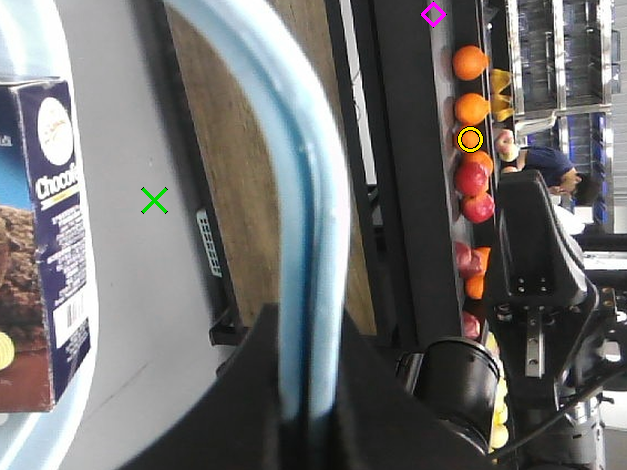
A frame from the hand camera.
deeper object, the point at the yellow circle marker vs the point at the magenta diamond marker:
The point at the yellow circle marker
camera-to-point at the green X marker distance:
1.43 m
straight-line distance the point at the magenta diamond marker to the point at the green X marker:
0.84 m
